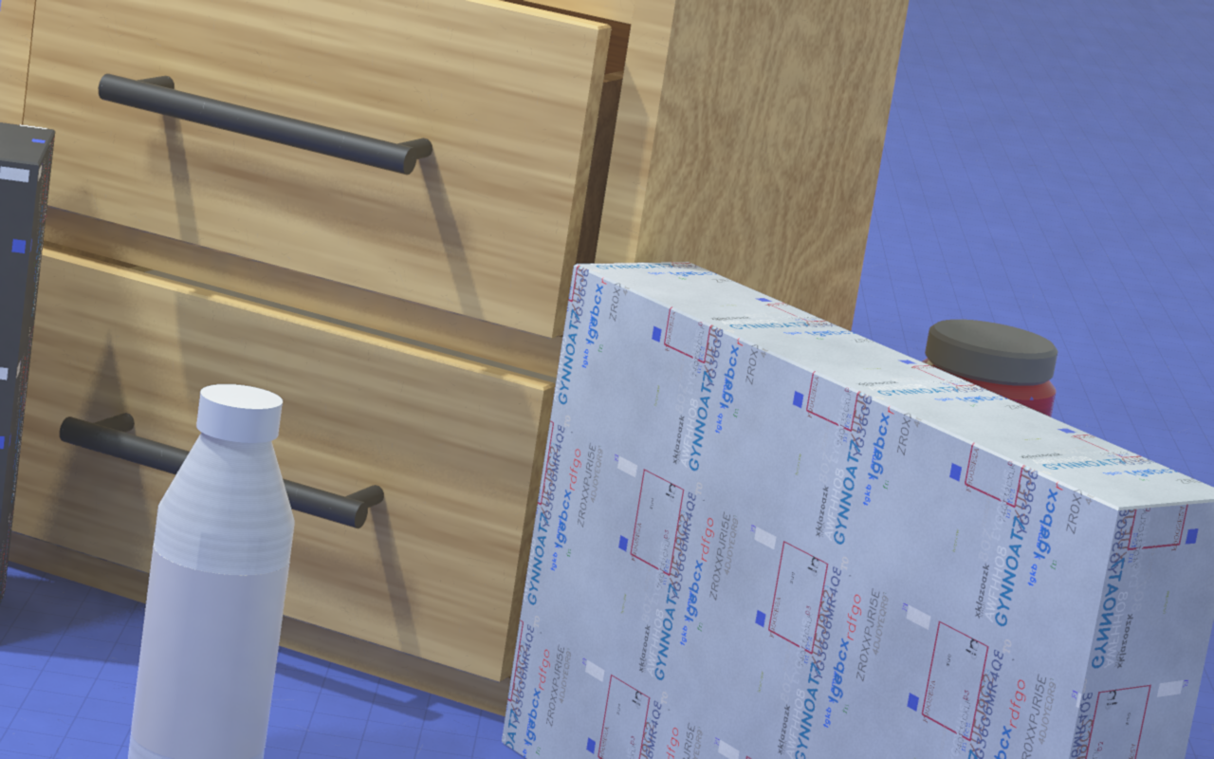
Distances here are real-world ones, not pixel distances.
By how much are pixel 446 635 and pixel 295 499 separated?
0.278ft

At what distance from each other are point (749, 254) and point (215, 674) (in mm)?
328

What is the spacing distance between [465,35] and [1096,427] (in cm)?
77.8

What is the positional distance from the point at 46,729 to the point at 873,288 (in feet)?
3.539

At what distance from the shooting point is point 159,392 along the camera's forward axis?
137.6 cm

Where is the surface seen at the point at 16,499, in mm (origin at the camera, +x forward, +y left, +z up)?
(1417, 255, -52)

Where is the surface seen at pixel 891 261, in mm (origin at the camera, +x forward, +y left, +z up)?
(2339, -203, 84)

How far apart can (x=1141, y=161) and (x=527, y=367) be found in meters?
1.693

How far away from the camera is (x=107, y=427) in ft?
4.447

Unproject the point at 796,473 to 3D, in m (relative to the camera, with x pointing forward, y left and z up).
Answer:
(1.167, -0.067, -0.034)

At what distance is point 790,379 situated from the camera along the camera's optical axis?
1168 mm

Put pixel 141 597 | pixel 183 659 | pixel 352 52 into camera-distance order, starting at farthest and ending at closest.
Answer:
pixel 141 597 → pixel 352 52 → pixel 183 659

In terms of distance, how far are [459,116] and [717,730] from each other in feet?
0.879

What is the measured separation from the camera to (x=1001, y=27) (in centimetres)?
364.6

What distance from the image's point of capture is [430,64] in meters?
1.296

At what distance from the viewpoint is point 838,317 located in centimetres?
152.8

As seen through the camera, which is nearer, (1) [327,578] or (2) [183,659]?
(2) [183,659]

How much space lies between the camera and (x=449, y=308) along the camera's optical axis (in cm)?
131.1

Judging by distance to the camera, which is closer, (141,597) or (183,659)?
(183,659)

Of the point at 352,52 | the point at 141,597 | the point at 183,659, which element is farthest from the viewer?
the point at 141,597

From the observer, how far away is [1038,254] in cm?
244.2

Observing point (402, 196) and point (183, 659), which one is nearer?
point (183, 659)

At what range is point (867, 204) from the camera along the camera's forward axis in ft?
5.005
